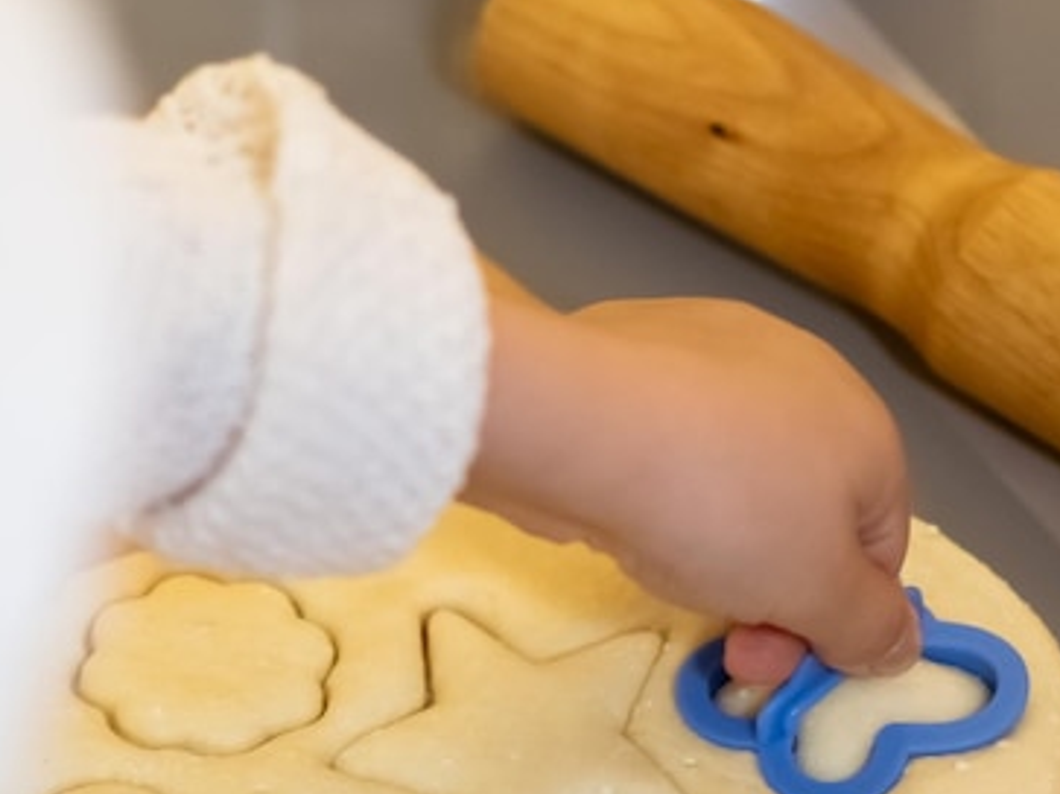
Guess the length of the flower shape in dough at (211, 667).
approximately 5.4 cm

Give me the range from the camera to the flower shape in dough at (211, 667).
approximately 87.5 cm

